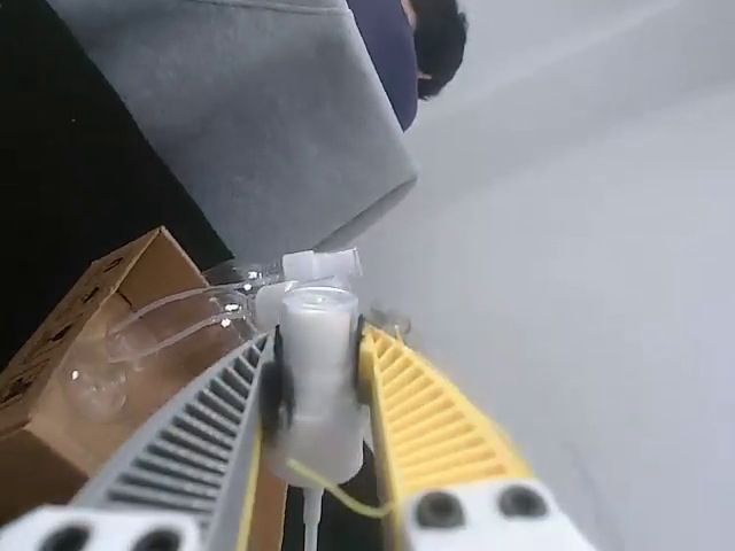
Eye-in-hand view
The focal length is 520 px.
Q: Determine whether point <107, 193> is located at a distance greater than 17 cm from the camera.
(A) No
(B) Yes
A: B
Q: Is point <309, 173> set back farther from the camera than point <183, 428>?
(A) Yes
(B) No
A: A
Q: Compute the depth of point <159, 232> in camera coordinates.
(A) 31.3 cm
(B) 14.5 cm
(C) 67.5 cm
(D) 6.7 cm
A: A
Q: Would you say point <503, 425> sits under 200 cm away from the camera?
(A) Yes
(B) No
A: A
